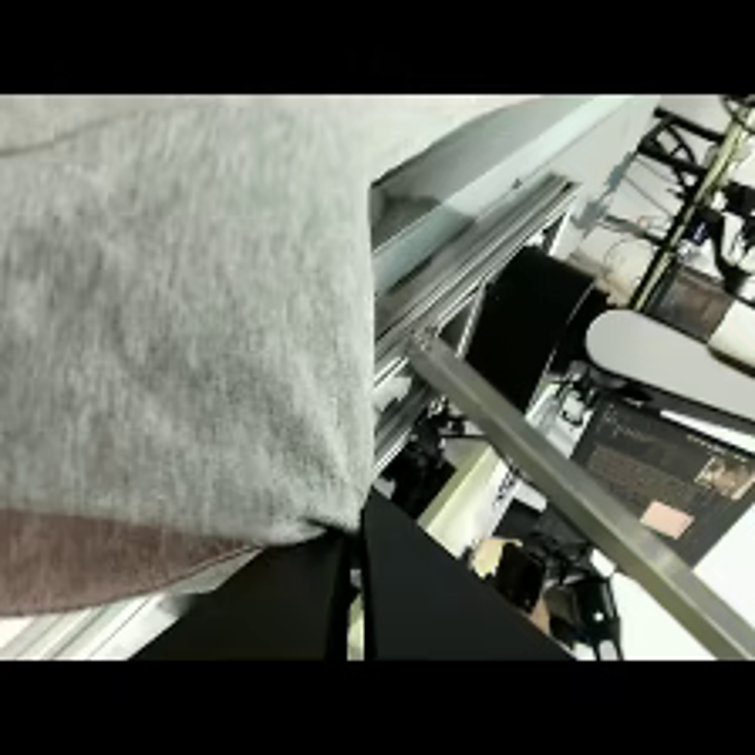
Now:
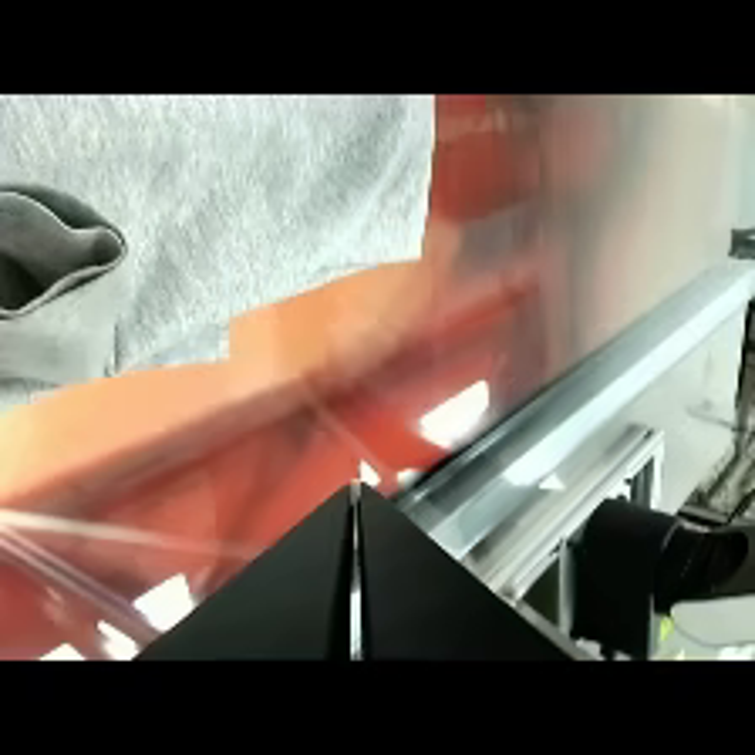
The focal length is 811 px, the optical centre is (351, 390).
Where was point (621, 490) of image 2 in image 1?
[536, 240]
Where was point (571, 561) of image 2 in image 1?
[482, 307]
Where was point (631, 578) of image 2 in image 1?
[539, 331]
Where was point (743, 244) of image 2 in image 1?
out of view
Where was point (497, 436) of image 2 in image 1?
[455, 151]
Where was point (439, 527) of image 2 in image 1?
[391, 243]
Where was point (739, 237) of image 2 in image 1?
out of view
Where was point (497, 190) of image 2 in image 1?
out of view
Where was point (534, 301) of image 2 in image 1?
out of view
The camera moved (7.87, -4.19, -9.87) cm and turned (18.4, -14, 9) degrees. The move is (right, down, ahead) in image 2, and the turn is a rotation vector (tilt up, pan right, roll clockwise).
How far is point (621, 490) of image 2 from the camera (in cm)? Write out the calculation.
Same point in image 1: (536, 240)
Lens distortion: small
Corrected for the turn = (536, 240) rotated by (-18.4, 14, -9) degrees = (750, 456)
Disparity in x = 750 − 621 = 129 px
Pixels from centre = 750 − 351 = 399 px
Depth = (focal length × move right − pixels from centre × move ahead) / disparity = (811 × 7.87 − 399 × (-9.87)) / 129 = (6382.57 − (-3938.13)) / 129 = 10320.7 / 129 = 80.0 cm
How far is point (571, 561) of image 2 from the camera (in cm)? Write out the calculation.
Same point in image 1: (482, 307)
Lens distortion: small
Corrected for the turn = (482, 307) rotated by (-18.4, 14, -9) degrees = (708, 536)
Disparity in x = 708 − 571 = 137 px
Pixels from centre = 708 − 351 = 357 px
Depth = (focal length × move right − pixels from centre × move ahead) / disparity = (811 × 7.87 − 357 × (-9.87)) / 137 = (6382.57 − (-3523.59)) / 137 = 9906.16 / 137 = 72.3 cm
